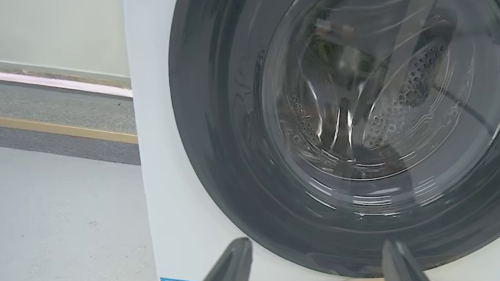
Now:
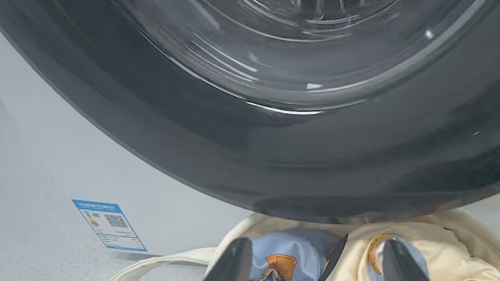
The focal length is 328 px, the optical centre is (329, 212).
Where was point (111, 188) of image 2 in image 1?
[202, 269]
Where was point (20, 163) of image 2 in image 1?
[53, 239]
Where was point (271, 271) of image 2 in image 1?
out of view
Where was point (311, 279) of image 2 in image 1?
out of view
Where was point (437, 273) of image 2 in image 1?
out of view
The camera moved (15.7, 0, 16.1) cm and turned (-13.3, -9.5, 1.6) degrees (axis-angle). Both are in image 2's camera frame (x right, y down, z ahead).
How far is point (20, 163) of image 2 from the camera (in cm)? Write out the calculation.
Match in image 1: (53, 239)
Lens distortion: too large to triangulate
Depth by eye ≈ 69.0 cm
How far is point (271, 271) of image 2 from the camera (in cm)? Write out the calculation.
Match in image 1: out of view, so can't triangulate
Depth by eye ≈ 30.3 cm
